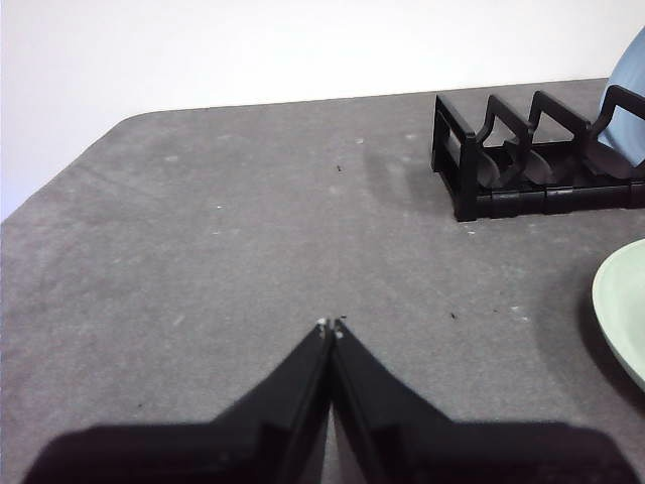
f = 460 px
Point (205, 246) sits 39 centimetres from the camera.
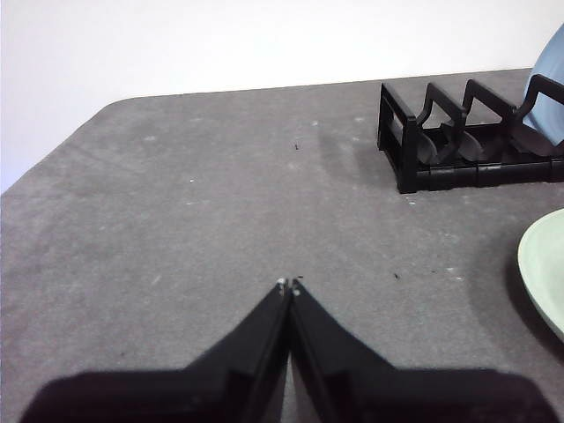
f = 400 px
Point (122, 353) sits 26 centimetres from the camera.
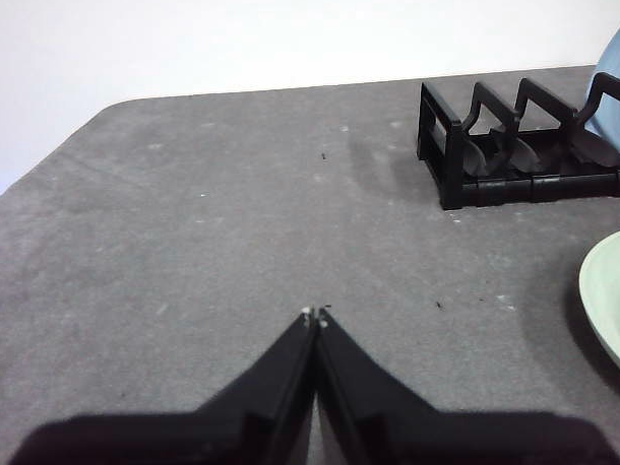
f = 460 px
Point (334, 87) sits 73 centimetres from the camera.
